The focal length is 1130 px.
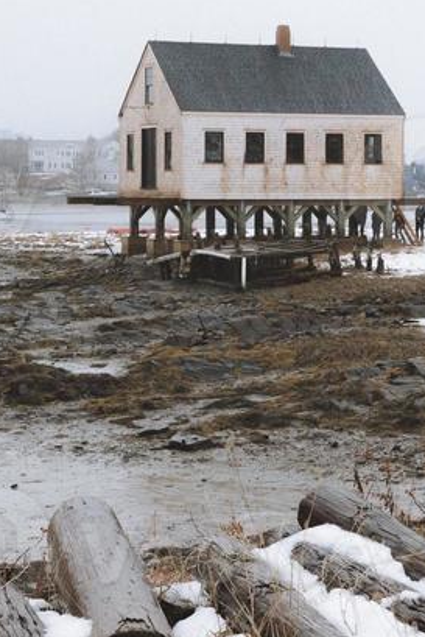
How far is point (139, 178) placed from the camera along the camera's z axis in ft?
137

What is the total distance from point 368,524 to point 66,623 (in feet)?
6.38

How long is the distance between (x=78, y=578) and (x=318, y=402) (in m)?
9.79

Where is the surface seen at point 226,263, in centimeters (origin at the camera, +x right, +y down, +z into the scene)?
(41, -160, 3313)

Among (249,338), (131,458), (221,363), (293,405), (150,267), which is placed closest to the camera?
(131,458)

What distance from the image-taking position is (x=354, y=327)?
2302 cm

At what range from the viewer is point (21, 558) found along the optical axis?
775cm

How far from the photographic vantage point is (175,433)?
1391cm

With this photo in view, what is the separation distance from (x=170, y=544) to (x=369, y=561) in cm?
338

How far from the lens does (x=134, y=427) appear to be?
14569 mm

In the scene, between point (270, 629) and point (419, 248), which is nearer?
point (270, 629)

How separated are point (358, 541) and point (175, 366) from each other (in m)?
12.4

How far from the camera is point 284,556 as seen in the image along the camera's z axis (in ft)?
21.0

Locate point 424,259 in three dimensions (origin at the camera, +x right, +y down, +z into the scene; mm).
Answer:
(7261, -2016, 38415)

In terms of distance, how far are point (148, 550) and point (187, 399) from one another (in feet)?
24.7

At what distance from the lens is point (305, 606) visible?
5.43 meters

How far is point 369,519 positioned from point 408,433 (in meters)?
6.90

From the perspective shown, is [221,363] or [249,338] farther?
[249,338]

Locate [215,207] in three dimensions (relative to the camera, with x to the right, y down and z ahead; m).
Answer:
(0.11, -3.88, 39.56)

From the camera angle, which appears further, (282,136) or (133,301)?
(282,136)

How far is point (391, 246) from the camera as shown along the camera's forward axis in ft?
141

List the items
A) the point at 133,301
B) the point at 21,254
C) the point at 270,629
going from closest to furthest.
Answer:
the point at 270,629 < the point at 133,301 < the point at 21,254

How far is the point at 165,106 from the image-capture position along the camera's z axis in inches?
1531
